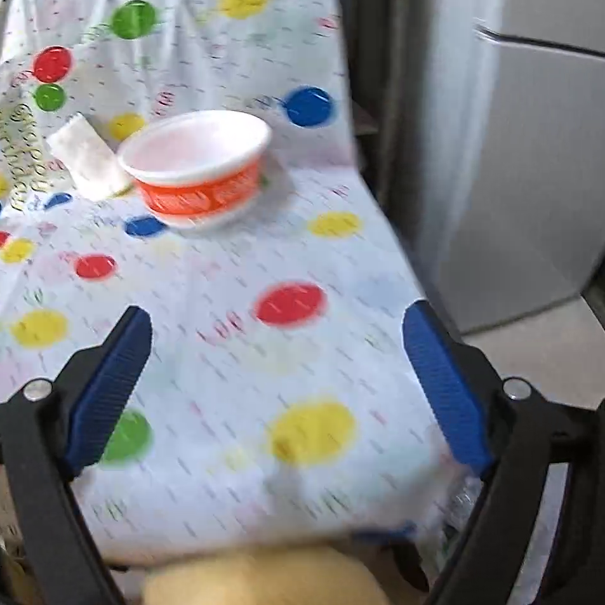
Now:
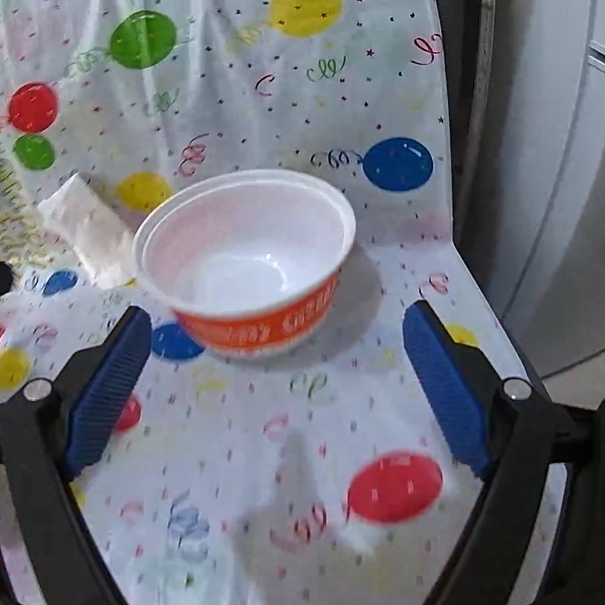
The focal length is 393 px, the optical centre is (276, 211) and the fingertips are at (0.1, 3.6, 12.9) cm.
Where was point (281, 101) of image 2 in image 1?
[226, 62]
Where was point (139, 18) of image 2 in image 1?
[133, 5]
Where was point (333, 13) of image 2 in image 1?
[263, 2]
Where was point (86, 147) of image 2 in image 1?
[88, 94]
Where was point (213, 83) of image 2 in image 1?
[180, 50]
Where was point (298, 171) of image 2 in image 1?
[237, 111]
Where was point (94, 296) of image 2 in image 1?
[86, 206]
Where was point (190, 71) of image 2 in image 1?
[165, 41]
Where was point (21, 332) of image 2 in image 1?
[26, 230]
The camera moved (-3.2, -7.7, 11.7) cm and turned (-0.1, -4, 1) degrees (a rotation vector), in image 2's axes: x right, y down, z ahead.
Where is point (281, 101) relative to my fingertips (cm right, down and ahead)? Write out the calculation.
In image 1: (226, 62)
Lens distortion: too large to triangulate
Estimated depth ≈ 27.3 cm
Right of the camera ≈ 0.4 cm
Down from the camera ≈ -7.9 cm
Offset = (right, down, depth) - fingertips = (0.4, -7.9, 27.3) - (0.1, 3.6, 12.9) = (0.3, -11.5, 14.4) cm
Would closing now pinch that exact spot? no
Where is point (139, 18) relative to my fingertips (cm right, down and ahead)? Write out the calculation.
In image 1: (133, 5)
Lens distortion: too large to triangulate
Estimated depth ≈ 24.5 cm
Right of the camera ≈ -9.8 cm
Down from the camera ≈ -13.9 cm
Offset = (right, down, depth) - fingertips = (-9.8, -13.9, 24.5) - (0.1, 3.6, 12.9) = (-9.9, -17.5, 11.6) cm
Would closing now pinch that exact spot? no
